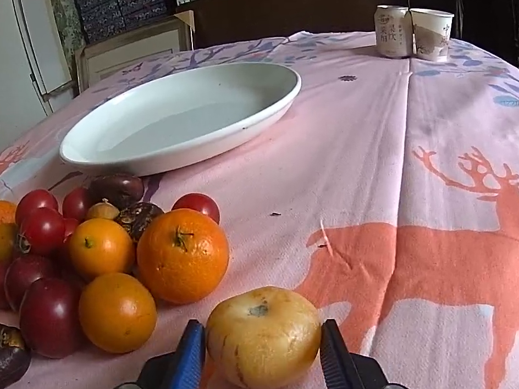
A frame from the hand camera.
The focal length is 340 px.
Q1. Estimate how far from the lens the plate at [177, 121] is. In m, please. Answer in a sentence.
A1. The camera sees the plate at [177, 121] at a depth of 0.357 m.

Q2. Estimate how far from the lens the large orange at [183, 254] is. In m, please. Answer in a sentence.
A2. The camera sees the large orange at [183, 254] at a depth of 0.147 m.

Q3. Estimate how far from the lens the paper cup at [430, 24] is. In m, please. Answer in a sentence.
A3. The camera sees the paper cup at [430, 24] at a depth of 0.401 m.

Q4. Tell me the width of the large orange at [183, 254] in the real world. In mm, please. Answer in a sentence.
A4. The width across the large orange at [183, 254] works out to 43 mm.

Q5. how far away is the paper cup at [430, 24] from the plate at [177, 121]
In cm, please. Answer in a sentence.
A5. Measured point to point, the plate at [177, 121] and the paper cup at [430, 24] are 41.6 cm apart.

